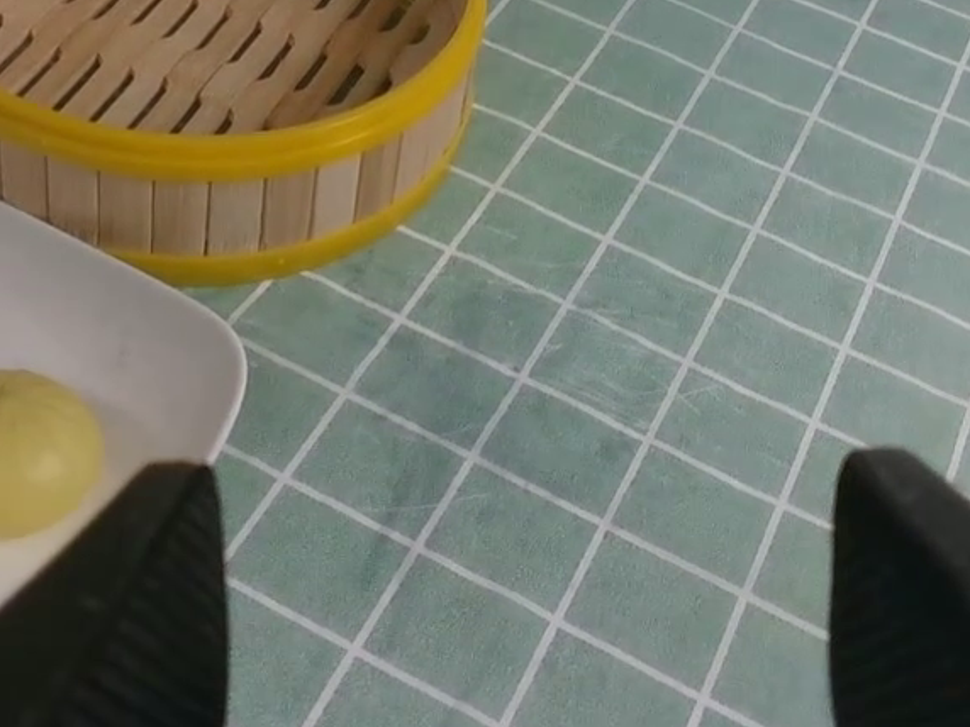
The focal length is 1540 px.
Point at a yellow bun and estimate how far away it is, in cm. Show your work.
Location: (4, 451)
Edges: (3, 370), (3, 538)
Span in the image = 538 - 370 = 168 px
True span: about 4.8 cm
Depth = focal length * true span / span in the image = 1540 * 4.8 / 168 = 44.0 cm
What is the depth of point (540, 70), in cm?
66.5
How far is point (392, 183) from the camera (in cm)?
56.2
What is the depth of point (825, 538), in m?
0.511
